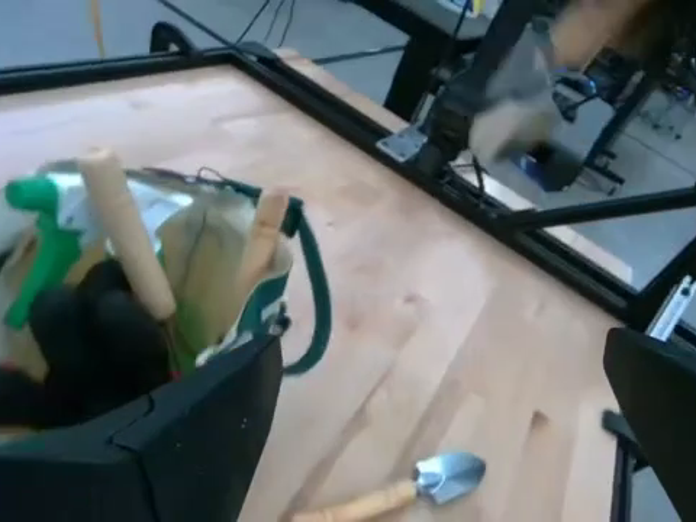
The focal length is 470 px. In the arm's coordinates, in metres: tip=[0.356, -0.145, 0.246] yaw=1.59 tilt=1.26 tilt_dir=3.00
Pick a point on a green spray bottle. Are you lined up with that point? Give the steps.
Green spray bottle: at (44, 239)
Going straight down, the gripper lands: below the picture
Error right in the picture ≈ -0.133 m
Error up in the picture ≈ 0.095 m
Picture right, in the arm's axes = (cos(yaw), sin(yaw)) = (cos(1.59), sin(1.59)) = (-0.019, 1.000)
Picture up, in the arm's axes = (-sin(yaw), cos(yaw)) = (-1.000, -0.019)
Move = error right * picture right + error up * picture up = -0.133 * (-0.019, 1.000) + 0.095 * (-1.000, -0.019) = (-0.092, -0.135) m
Target = tip + move = (0.356, -0.145) + (-0.092, -0.135) = (0.264, -0.280) m
Distance to move = sqrt((-0.092)^2 + (-0.135)^2) = 0.163 m
Lined up (within 0.02 m)? 0.163 >= 0.02, so no
